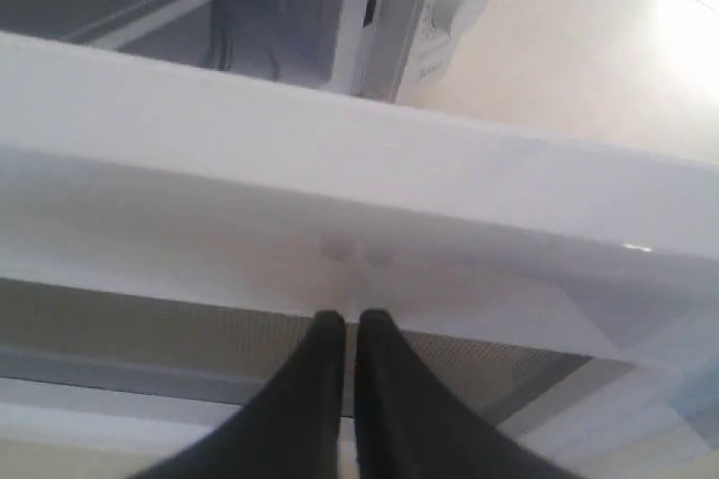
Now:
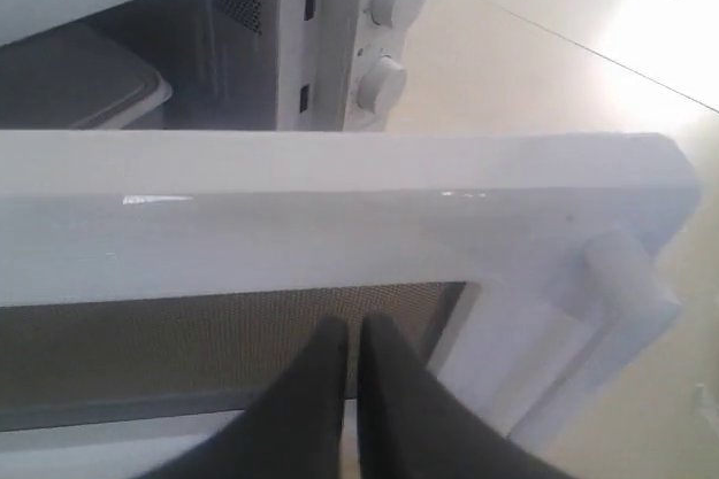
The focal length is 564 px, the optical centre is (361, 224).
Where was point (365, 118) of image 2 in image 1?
[437, 39]
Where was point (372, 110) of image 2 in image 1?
[446, 31]
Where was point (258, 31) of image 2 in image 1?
out of view
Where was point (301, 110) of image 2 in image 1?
[366, 24]
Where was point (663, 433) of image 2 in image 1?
out of view
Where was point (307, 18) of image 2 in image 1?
out of view
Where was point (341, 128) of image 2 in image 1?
[407, 51]
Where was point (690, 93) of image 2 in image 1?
out of view
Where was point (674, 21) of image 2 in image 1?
out of view
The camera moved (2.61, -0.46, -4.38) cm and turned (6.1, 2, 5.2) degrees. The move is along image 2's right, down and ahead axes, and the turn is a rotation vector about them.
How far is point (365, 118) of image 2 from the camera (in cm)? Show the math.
In image 1: (437, 39)
Lens distortion: small
Without the rotation = (437, 39) rotated by (-6.1, -2, -5.2) degrees = (401, 99)
Disparity in x = 401 - 365 = 36 px
Pixels from centre = 401 - 361 = 40 px
Depth = (focal length * move right - pixels from centre * move ahead) / disparity = (564 * 2.61 - 40 * (-4.38)) / 36 = (1472.04 - (-175.2)) / 36 = 1647.24 / 36 = 45.8 cm
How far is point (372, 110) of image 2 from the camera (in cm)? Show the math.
In image 1: (446, 31)
Lens distortion: small
Without the rotation = (446, 31) rotated by (-6.1, -2, -5.2) degrees = (409, 91)
Disparity in x = 409 - 372 = 37 px
Pixels from centre = 409 - 361 = 48 px
Depth = (focal length * move right - pixels from centre * move ahead) / disparity = (564 * 2.61 - 48 * (-4.38)) / 37 = (1472.04 - (-210.24)) / 37 = 1682.28 / 37 = 45.5 cm
